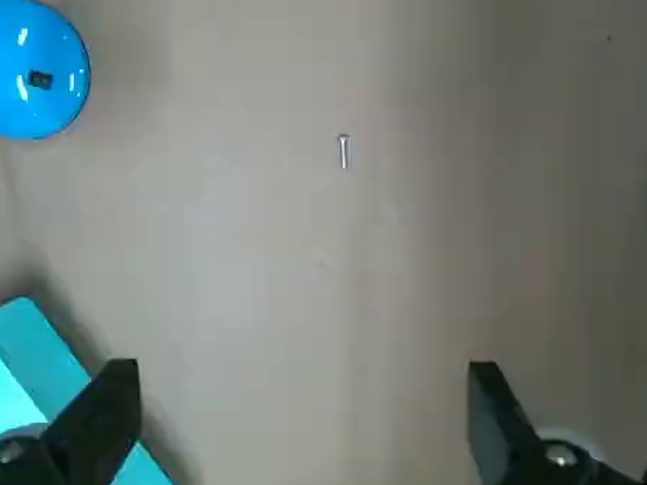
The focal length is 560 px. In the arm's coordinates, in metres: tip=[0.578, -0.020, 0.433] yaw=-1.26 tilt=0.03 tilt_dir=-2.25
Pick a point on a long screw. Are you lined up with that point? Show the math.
Long screw: at (343, 149)
Spot straight below the gripper: (329, 173)
Error right in the image ≈ 0.015 m
Error up in the image ≈ 0.025 m
Image right, in the arm's axes = (cos(yaw), sin(yaw)) = (cos(-1.26), sin(-1.26)) = (0.306, -0.952)
Image up, in the arm's axes = (-sin(yaw), cos(yaw)) = (0.952, 0.306)
Move = error right × image right + error up × image up = 0.015 × (0.306, -0.952) + 0.025 × (0.952, 0.306) = (0.028, -0.007) m
New position = tip + move = (0.578, -0.020) + (0.028, -0.007) = (0.606, -0.027) m
Length of the move = √(0.028² + (-0.007)²) = 0.029 m
Lined up (within 0.02 m)? 0.029 ≥ 0.02, so no
